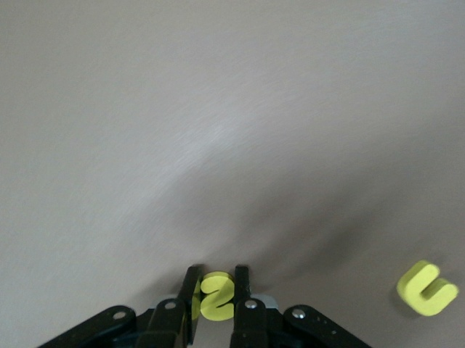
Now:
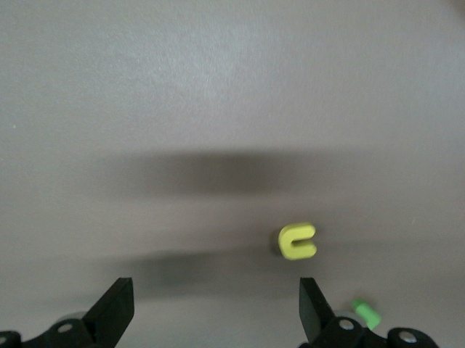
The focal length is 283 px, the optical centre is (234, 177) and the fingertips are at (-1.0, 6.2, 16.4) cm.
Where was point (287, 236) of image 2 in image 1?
[411, 287]
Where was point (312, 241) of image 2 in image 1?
[445, 279]
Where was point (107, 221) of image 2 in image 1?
out of view
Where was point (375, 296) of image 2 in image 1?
out of view
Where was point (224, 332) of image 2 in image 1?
out of view
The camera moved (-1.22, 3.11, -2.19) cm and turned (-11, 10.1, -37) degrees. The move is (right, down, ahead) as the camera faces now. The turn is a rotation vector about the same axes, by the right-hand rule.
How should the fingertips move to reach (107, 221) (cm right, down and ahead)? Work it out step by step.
Same point in image 1: out of view, so can't triangulate
Depth by eye ≈ 19.0 cm
Right of the camera = (x - centre x) · depth / focal length = (107 - 234) · 19.0 / 283 = -8.5 cm
Down from the camera = (y - centre y) · depth / focal length = (221 - 177) · 19.0 / 283 = 3.0 cm
From the fingertips = (right, down, depth) - fingertips = (-8.5, 3.0, 19.0) - (-1.0, 6.2, 16.4) = (-7.5, -3.2, 2.6) cm
Between the fingers? no
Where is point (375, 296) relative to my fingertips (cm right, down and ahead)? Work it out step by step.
Same point in image 1: out of view, so can't triangulate
Depth by eye ≈ 21.5 cm
Right of the camera ≈ 10.8 cm
Down from the camera ≈ 9.2 cm
From the fingertips = (right, down, depth) - fingertips = (10.8, 9.2, 21.5) - (-1.0, 6.2, 16.4) = (11.8, 3.0, 5.1) cm
Between the fingers? no
